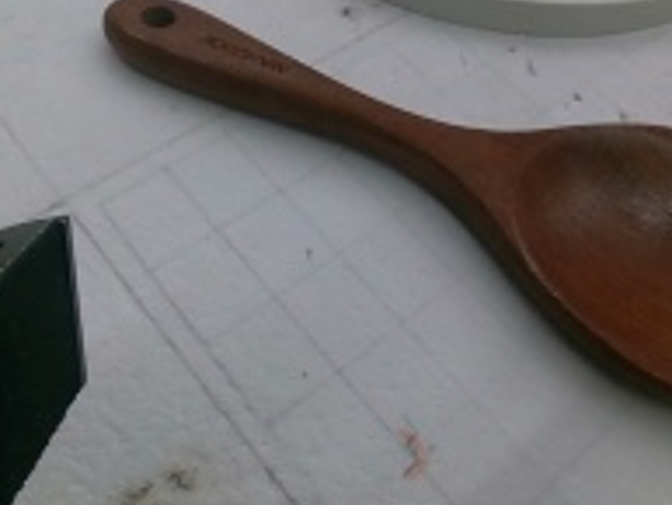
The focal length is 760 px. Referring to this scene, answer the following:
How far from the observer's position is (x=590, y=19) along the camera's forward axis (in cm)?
23.2

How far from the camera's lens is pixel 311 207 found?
194 mm

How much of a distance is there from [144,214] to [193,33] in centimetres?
5.5

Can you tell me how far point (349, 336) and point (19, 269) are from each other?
0.326 feet

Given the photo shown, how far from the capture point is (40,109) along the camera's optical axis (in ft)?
0.666

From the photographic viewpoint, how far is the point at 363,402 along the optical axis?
16.8 centimetres

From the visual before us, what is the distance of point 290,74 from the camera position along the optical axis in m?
0.200

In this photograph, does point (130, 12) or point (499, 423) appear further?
point (130, 12)

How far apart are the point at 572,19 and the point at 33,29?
163 mm

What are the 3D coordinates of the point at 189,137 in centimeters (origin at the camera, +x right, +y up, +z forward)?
(-3.9, 3.1, 20.2)

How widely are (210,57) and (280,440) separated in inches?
4.05

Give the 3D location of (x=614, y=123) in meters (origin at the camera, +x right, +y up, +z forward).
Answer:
(0.075, 0.035, 0.204)

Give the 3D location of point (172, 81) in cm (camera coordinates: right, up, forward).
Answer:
(-4.6, 4.8, 20.8)

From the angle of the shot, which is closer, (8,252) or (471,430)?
(8,252)

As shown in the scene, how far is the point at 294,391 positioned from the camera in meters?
0.167

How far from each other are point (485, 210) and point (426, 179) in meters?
0.019

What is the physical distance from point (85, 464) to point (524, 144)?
0.128 metres

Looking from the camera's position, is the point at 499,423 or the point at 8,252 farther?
the point at 499,423

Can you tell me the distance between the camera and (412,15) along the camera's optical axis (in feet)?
0.772

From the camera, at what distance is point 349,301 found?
0.180 m

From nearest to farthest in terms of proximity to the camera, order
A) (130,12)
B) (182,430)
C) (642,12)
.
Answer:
(182,430) < (130,12) < (642,12)

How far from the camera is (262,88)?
20.0cm

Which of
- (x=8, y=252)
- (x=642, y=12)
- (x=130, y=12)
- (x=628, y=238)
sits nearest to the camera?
(x=8, y=252)
